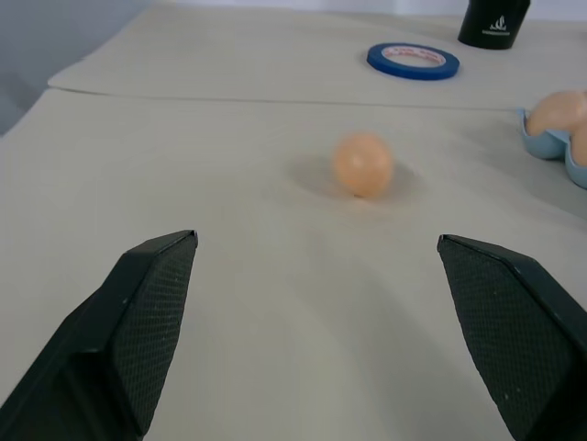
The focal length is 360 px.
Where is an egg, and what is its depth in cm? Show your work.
Position in the image: (363, 164)
Edge pixels: (362, 133), (362, 197)
Size in pixels = 197 - 133 = 64 px
Actual size: about 3.9 cm
Depth = focal length * actual size / size in pixels = 360 * 3.9 / 64 = 21.9 cm
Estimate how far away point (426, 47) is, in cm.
49.1
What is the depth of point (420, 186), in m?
0.248
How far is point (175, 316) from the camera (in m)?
0.087
